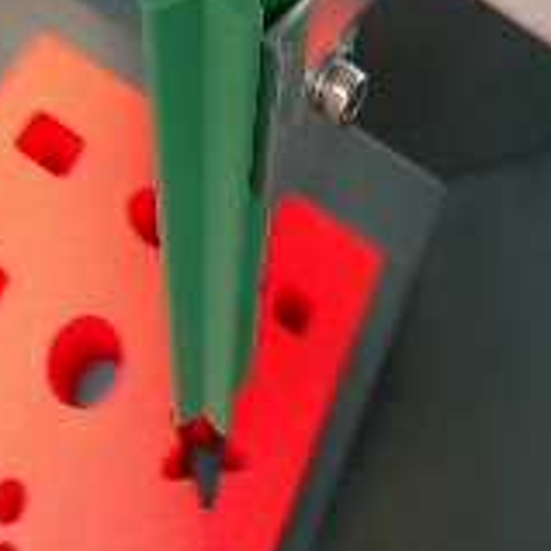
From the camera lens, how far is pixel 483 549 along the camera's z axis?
236 millimetres

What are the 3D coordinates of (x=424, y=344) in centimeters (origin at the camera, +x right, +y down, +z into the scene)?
(8.2, 2.8, 31.3)

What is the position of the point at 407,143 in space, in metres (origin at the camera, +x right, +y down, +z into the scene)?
(0.088, -0.067, 0.372)

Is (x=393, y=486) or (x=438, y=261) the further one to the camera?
(x=438, y=261)

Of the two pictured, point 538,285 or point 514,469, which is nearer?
point 514,469

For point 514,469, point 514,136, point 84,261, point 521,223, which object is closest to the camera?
point 514,469

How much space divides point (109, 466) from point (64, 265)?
8.1cm

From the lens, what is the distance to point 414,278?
0.346 metres

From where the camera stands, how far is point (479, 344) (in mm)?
290

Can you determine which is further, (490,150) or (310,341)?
(490,150)

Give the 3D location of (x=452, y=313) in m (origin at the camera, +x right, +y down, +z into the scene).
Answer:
(0.097, 0.015, 0.312)

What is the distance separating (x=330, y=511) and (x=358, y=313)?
8.0cm

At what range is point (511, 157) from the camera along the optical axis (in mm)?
344

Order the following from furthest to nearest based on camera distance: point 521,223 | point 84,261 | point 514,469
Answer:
1. point 521,223
2. point 84,261
3. point 514,469

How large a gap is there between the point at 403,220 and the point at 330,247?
89 millimetres

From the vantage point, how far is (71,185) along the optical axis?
28.4cm

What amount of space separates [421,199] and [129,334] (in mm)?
206

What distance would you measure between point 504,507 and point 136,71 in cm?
29.9

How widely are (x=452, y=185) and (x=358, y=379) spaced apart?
0.405 feet

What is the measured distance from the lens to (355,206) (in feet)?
1.178

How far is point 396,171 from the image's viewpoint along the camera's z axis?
0.372 m

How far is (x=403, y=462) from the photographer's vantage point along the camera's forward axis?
0.280 metres

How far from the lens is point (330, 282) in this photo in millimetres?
285
